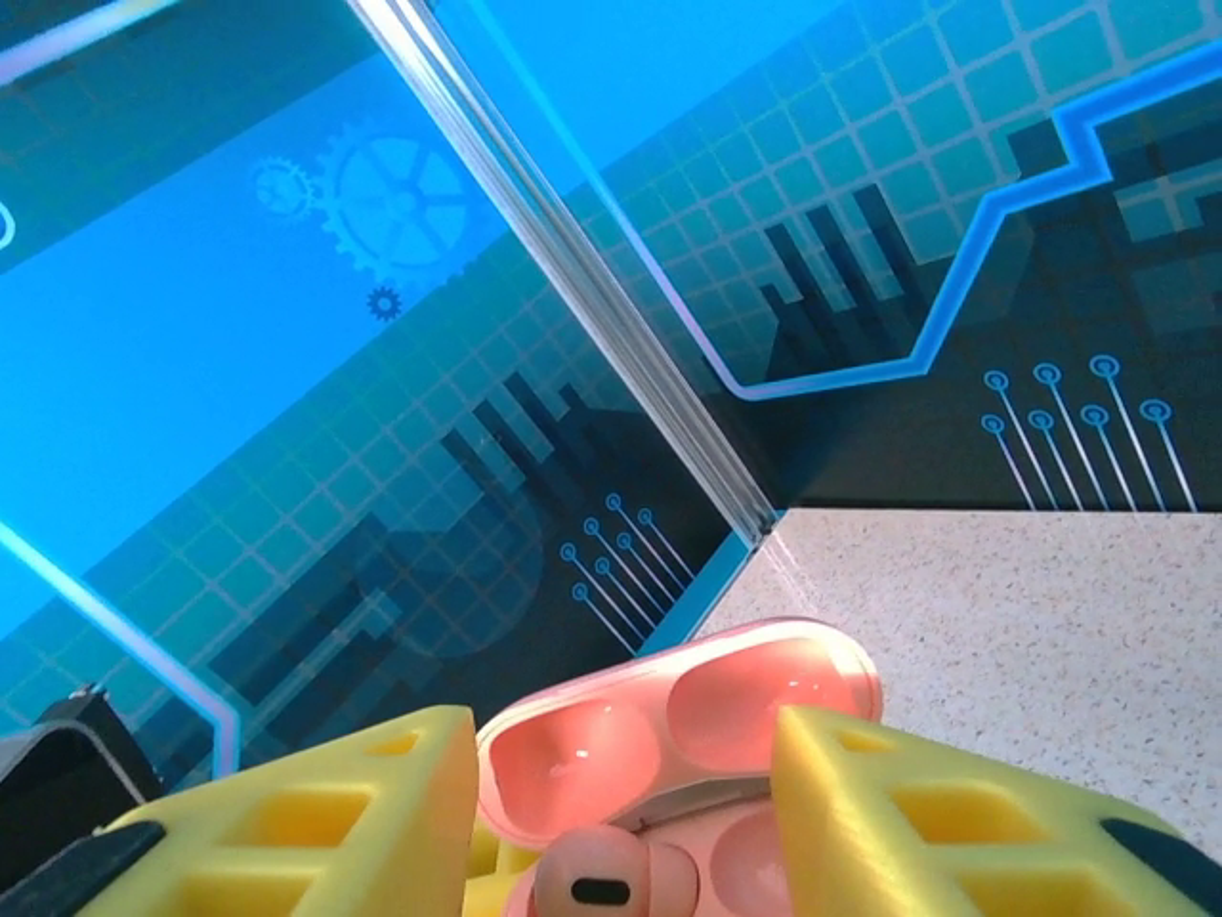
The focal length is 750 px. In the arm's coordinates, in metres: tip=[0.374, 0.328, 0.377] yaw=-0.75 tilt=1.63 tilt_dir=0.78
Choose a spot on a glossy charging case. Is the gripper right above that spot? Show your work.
Glossy charging case: at (652, 746)
Going straight down, the gripper lands at: (717, 848)
Gap right in the picture ≈ -0.002 m
Gap up in the picture ≈ 0.009 m
Picture right, in the arm's axes = (cos(yaw), sin(yaw)) = (cos(-0.75), sin(-0.75)) = (0.732, -0.682)
Picture up, in the arm's axes = (-sin(yaw), cos(yaw)) = (0.682, 0.732)
Move = gap right × picture right + gap up × picture up = -0.002 × (0.732, -0.682) + 0.009 × (0.682, 0.732) = (0.005, 0.008) m
New position = tip + move = (0.374, 0.328) + (0.005, 0.008) = (0.379, 0.336) m
Distance to move = √(0.005² + 0.008²) = 0.009 m
Lined up (within 0.02 m)? 0.009 < 0.02, so yes
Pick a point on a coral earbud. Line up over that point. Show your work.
Coral earbud: at (600, 870)
Going straight down, the gripper lands at: (717, 848)
Gap right in the picture ≈ -0.014 m
Gap up in the picture ≈ -0.001 m
Picture right, in the arm's axes = (cos(yaw), sin(yaw)) = (cos(-0.75), sin(-0.75)) = (0.732, -0.682)
Picture up, in the arm's axes = (-sin(yaw), cos(yaw)) = (0.682, 0.732)
Move = gap right × picture right + gap up × picture up = -0.014 × (0.732, -0.682) + (-0.001) × (0.682, 0.732) = (-0.011, 0.009) m
New position = tip + move = (0.374, 0.328) + (-0.011, 0.009) = (0.363, 0.337) m
Distance to move = √((-0.011)² + 0.009²) = 0.014 m
Lined up before moving (within 0.02 m)? 0.014 < 0.02, so yes
